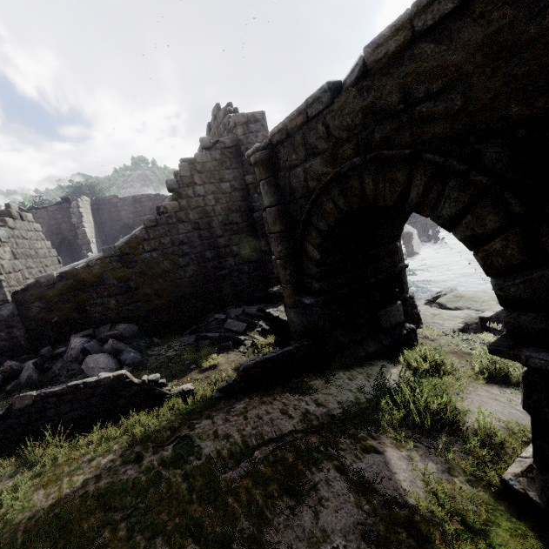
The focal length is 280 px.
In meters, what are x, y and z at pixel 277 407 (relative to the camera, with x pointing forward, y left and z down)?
(5.20, -0.06, 2.49)

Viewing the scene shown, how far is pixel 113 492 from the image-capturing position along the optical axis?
3694mm

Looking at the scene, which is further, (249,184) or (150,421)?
(249,184)

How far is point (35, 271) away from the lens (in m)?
11.7

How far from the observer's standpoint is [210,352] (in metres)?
8.34

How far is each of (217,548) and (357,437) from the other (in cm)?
242

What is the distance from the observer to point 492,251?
2998mm

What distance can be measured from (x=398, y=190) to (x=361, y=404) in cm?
386

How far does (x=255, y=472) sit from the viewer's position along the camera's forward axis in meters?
3.80

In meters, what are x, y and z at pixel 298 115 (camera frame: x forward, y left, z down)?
(5.11, -0.45, -2.92)

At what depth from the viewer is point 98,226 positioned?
85.4 feet

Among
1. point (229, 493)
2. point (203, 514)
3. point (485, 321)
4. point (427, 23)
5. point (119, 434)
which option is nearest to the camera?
point (427, 23)

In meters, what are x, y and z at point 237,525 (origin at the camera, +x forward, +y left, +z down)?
(3.13, 0.42, 2.83)

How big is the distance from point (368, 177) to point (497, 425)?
14.7 ft

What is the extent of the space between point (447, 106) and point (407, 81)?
622 millimetres

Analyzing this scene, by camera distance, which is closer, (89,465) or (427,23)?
(427,23)

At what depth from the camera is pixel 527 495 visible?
316cm

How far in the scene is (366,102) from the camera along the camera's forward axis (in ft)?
12.6

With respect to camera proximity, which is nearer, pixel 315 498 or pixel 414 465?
pixel 315 498

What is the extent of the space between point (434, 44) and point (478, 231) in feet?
6.71

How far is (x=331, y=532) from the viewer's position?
2962 millimetres

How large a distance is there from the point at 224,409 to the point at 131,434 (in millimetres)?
1565

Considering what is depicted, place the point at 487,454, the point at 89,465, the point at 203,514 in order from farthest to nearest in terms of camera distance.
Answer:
the point at 89,465
the point at 487,454
the point at 203,514
